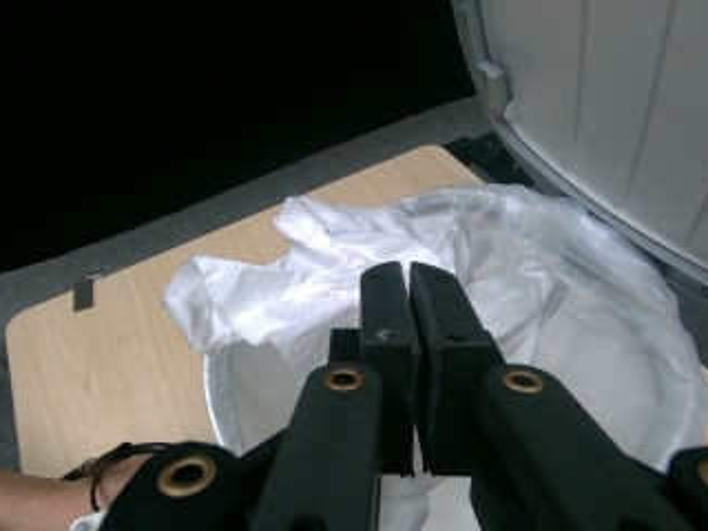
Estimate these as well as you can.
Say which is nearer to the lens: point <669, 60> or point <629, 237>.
point <669, 60>

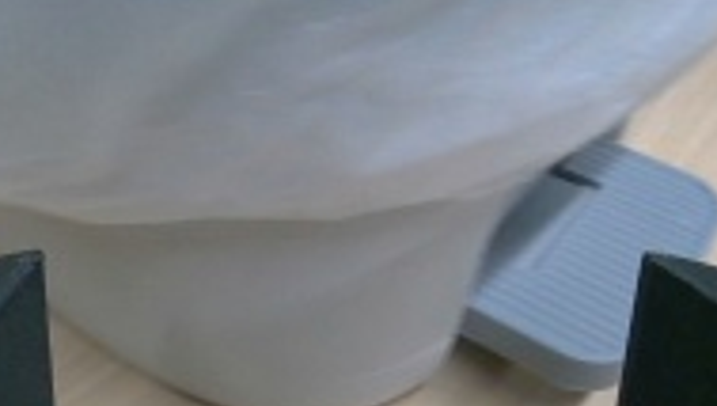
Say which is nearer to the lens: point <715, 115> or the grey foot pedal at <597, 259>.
the grey foot pedal at <597, 259>

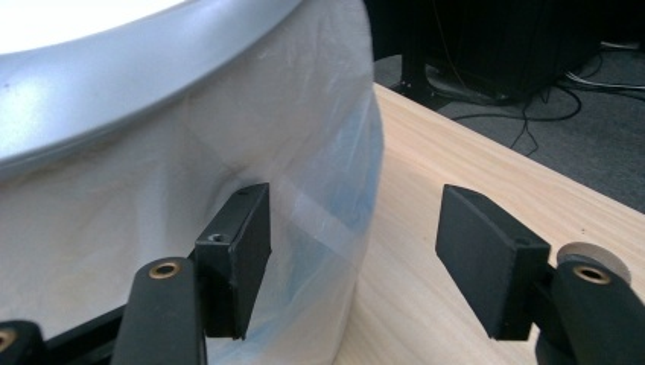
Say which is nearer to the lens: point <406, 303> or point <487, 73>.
point <406, 303>

